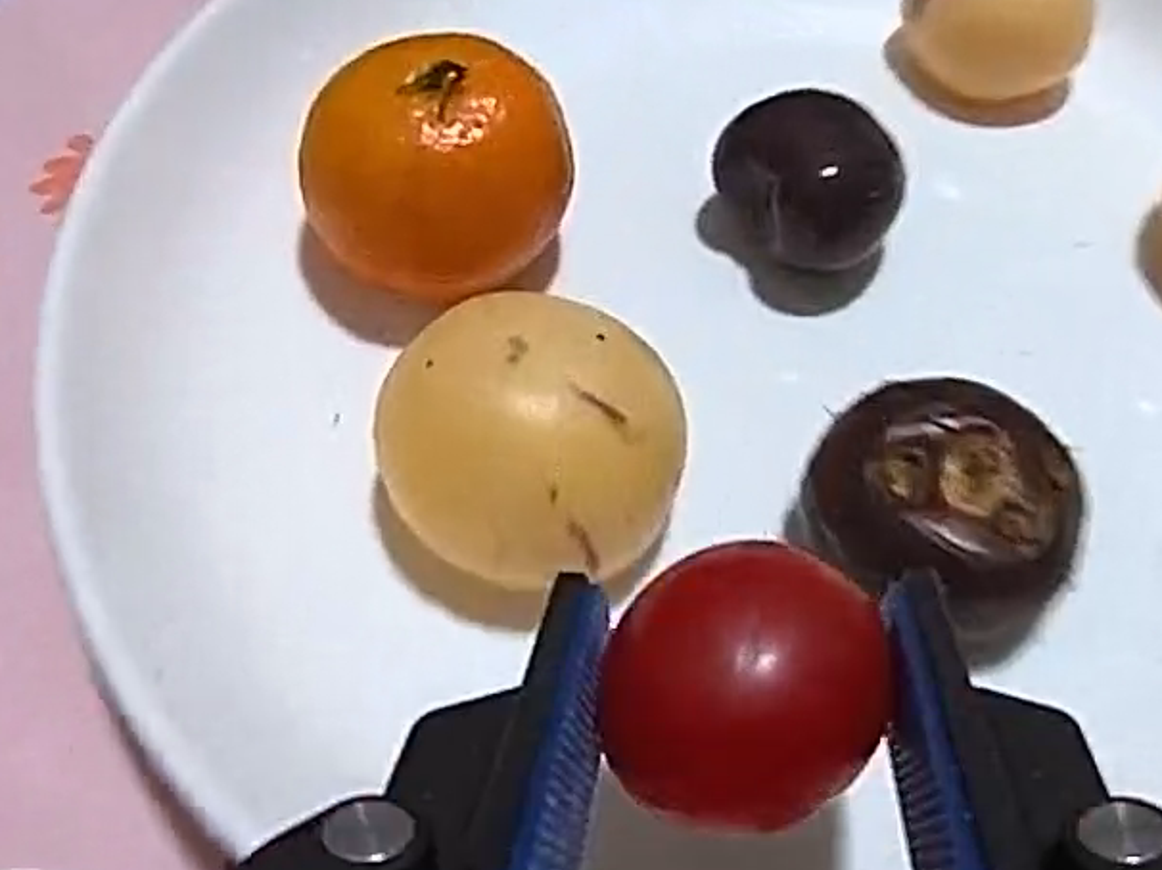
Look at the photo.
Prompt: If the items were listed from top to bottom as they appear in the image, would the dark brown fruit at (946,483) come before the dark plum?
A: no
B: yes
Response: A

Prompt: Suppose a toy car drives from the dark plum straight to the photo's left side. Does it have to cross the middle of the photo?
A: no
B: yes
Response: B

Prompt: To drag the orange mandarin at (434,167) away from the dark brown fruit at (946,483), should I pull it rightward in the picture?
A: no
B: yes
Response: A

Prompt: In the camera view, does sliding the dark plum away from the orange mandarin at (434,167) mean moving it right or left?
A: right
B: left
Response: A

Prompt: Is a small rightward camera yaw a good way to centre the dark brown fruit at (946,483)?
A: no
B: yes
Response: B

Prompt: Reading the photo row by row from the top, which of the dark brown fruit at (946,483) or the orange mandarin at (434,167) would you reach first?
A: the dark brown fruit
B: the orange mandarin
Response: B

